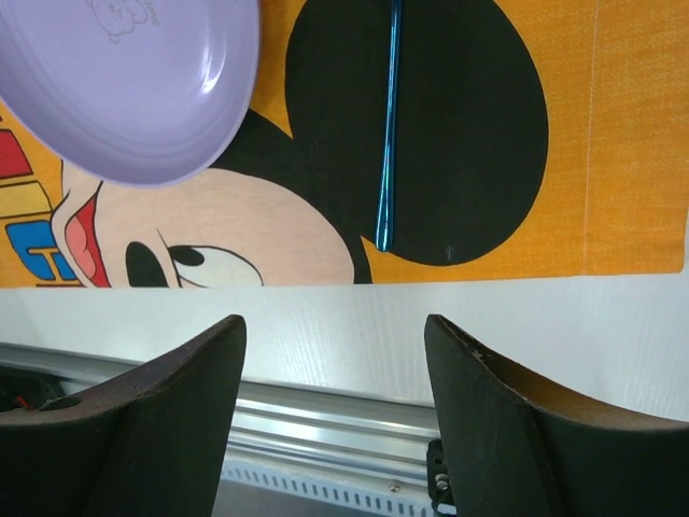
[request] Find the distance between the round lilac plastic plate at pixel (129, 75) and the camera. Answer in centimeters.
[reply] 26
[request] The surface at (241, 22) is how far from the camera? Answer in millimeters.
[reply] 221
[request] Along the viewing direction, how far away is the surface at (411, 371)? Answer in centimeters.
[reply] 32
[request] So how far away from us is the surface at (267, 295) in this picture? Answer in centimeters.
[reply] 32
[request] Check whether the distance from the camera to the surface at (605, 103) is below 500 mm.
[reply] yes
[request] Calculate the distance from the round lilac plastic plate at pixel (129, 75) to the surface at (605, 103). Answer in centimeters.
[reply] 27
